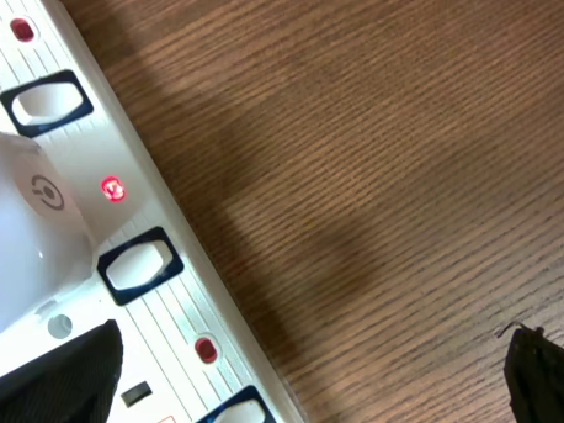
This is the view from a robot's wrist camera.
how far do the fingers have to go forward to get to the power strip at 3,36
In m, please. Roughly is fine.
0.05
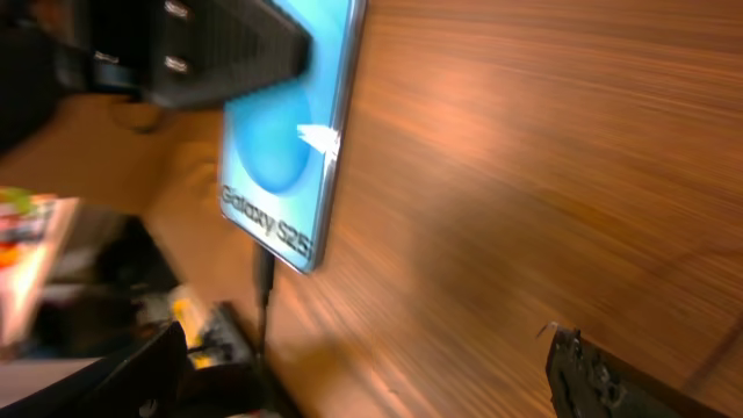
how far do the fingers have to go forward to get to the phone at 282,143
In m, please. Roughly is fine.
0.07
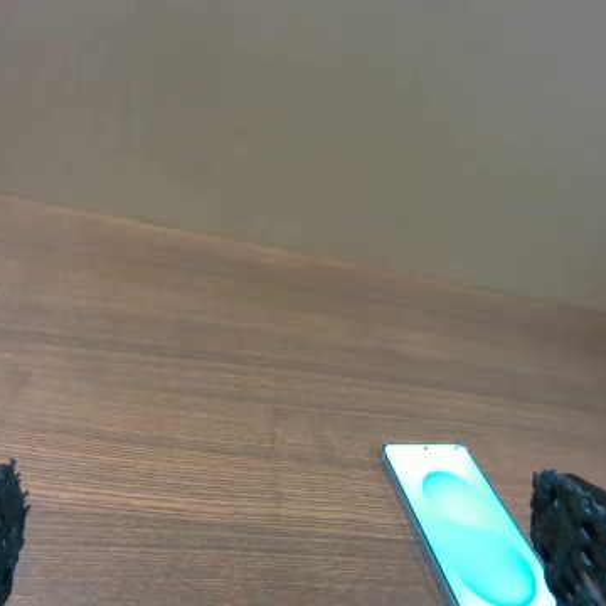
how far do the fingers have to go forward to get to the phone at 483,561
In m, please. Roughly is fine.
0.15
